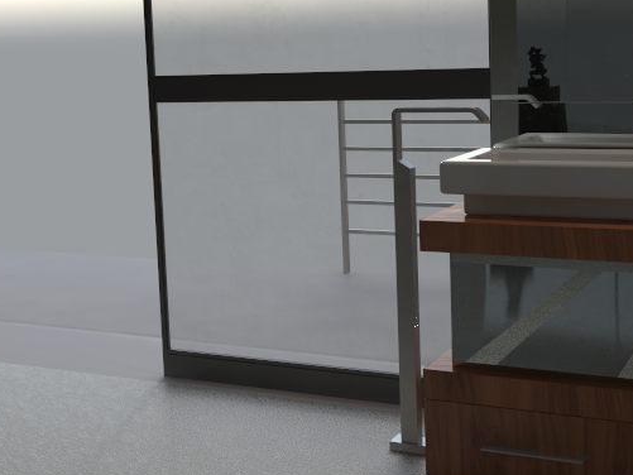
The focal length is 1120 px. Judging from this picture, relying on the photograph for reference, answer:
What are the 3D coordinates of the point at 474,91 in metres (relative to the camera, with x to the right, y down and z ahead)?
(0.48, -0.44, 3.37)

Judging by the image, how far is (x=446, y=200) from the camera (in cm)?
590

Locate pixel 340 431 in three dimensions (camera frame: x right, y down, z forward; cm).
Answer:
(7, 59, 345)

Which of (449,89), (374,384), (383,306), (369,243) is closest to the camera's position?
(449,89)

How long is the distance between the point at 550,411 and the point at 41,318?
111 inches

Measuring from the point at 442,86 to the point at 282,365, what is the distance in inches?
44.0

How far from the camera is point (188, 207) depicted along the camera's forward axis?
6661 millimetres

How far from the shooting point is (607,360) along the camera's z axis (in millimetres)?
2828

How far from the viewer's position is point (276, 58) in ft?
20.9

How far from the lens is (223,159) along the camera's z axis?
21.5 ft

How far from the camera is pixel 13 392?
13.0 ft

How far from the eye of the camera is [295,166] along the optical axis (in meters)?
6.32

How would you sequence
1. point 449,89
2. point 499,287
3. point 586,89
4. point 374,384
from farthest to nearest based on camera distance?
point 374,384 → point 449,89 → point 586,89 → point 499,287

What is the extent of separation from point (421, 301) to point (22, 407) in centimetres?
560

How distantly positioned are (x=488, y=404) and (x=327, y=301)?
6647 mm

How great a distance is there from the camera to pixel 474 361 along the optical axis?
299 centimetres

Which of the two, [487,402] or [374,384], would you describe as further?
[374,384]

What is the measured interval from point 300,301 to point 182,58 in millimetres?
3617

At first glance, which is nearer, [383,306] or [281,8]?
[281,8]

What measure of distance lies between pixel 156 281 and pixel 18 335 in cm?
108

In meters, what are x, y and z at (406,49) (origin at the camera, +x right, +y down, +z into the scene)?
(0.48, -1.01, 6.01)

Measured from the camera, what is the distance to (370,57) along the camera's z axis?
609 cm

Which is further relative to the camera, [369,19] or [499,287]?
[369,19]
